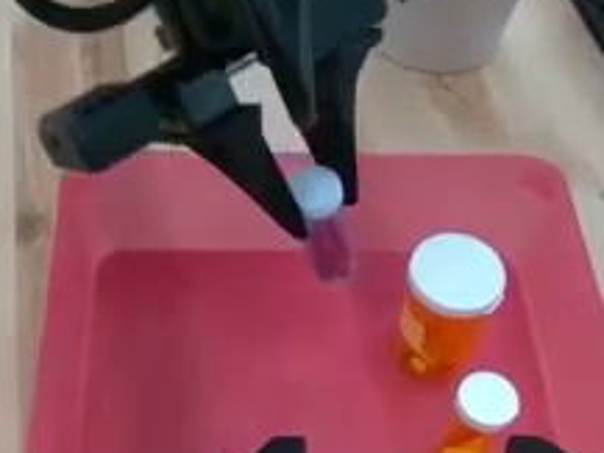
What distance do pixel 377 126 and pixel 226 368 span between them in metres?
0.236

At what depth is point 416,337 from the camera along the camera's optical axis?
1.468 feet

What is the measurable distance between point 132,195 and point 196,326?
0.081 m

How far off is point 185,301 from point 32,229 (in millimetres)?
102

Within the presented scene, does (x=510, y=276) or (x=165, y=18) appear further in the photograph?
(x=510, y=276)

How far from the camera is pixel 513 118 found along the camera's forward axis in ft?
2.091

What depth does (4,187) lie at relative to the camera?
1.797 ft

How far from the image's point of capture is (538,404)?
462 mm

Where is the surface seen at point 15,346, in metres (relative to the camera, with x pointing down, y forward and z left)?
(0.062, 0.458, 0.147)

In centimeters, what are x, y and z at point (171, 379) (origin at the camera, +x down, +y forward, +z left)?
(8.0, 46.0, 6.7)

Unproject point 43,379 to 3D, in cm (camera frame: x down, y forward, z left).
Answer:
(6.7, 38.6, 11.2)

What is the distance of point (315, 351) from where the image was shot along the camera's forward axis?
47.4cm

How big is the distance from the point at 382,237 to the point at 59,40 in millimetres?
291

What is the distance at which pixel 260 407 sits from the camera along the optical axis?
0.448 meters

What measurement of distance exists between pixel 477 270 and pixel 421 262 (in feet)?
0.087

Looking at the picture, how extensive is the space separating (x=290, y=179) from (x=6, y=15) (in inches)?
14.26

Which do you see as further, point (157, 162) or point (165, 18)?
point (157, 162)

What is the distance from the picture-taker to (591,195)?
58.7cm

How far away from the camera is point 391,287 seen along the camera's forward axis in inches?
20.19

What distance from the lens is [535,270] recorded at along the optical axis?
1.670 ft
